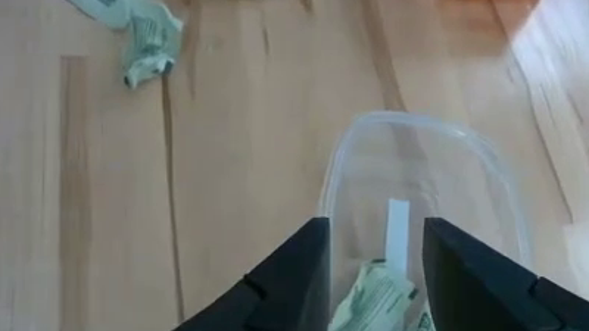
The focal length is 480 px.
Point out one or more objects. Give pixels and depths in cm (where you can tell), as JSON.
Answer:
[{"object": "clear plastic tub", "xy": [418, 180]}, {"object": "crumpled packet", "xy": [373, 312], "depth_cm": 22.1}]

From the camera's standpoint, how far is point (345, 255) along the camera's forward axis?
9.16 inches

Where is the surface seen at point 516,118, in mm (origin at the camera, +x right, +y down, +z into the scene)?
(142, -30, 295)

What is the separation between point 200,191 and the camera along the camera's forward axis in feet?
0.742

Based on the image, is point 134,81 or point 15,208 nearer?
point 15,208

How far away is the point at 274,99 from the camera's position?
0.834 feet

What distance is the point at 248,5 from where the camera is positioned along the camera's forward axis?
272mm

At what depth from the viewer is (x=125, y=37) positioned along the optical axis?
24.5 centimetres

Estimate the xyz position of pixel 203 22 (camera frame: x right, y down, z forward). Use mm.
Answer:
(-47, -76, 260)

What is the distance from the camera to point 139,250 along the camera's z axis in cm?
21.0

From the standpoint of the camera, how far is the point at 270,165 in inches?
9.43

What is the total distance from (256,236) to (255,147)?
44 millimetres

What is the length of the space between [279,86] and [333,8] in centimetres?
6.8

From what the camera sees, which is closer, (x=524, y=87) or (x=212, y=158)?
(x=212, y=158)

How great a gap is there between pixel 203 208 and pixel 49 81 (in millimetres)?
90

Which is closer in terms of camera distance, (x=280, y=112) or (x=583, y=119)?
(x=280, y=112)

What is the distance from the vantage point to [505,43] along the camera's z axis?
1.039 feet

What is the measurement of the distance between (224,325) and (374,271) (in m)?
0.176
